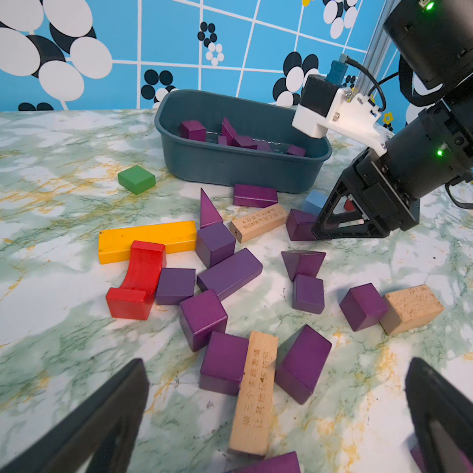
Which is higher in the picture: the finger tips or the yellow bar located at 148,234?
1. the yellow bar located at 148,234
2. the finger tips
1
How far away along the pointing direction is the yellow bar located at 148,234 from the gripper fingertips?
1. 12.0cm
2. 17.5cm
2
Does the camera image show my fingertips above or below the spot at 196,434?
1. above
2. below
1
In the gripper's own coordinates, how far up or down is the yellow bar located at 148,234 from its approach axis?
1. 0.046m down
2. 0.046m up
1
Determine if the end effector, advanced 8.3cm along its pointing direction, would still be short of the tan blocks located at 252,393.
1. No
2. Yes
1
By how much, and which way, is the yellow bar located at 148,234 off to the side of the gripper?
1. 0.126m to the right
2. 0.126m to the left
2
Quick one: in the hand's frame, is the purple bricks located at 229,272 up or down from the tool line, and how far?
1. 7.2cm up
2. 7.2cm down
2
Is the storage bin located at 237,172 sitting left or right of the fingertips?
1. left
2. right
1
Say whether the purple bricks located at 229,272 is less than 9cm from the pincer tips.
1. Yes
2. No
2
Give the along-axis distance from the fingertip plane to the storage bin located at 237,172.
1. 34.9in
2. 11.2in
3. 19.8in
2
